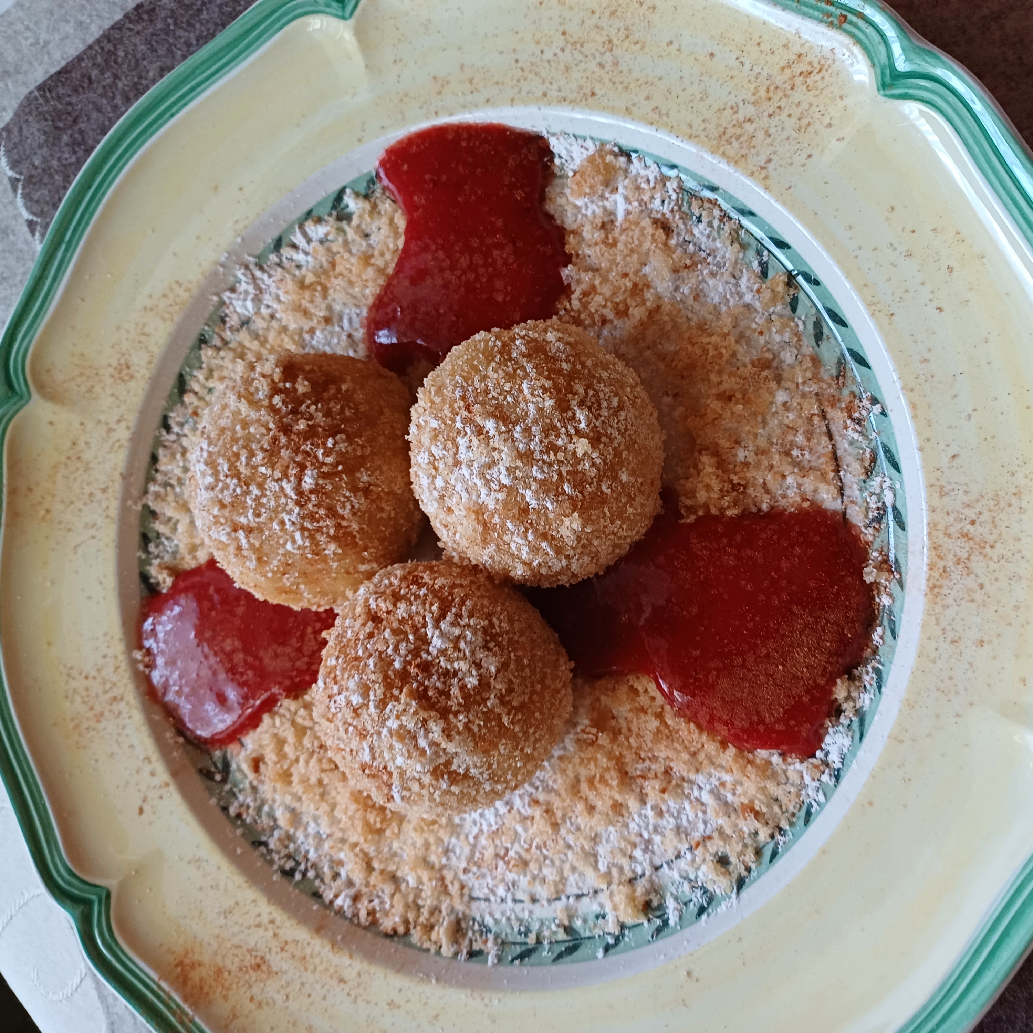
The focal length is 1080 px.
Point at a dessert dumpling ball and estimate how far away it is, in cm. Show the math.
Location: (535, 455)
Endpoints: (477, 334), (593, 573)
Size in pixels = sqrt((593 - 477)**2 + (573 - 334)**2) = 266 px
True size ~ 5.4 cm
Depth = focal length * true size / size in pixels = 1080 * 5.4 / 266 = 21.9 cm
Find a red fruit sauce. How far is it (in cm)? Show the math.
Location: (729, 622)
Endpoints: (536, 605), (869, 627)
Size in pixels = sqrt((869 - 536)**2 + (627 - 605)**2) = 334 px
True size ~ 7.3 cm
Depth = focal length * true size / size in pixels = 1080 * 7.3 / 334 = 23.6 cm
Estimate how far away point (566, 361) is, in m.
0.22
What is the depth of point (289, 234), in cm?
26.1
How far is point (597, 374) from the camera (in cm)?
22.2
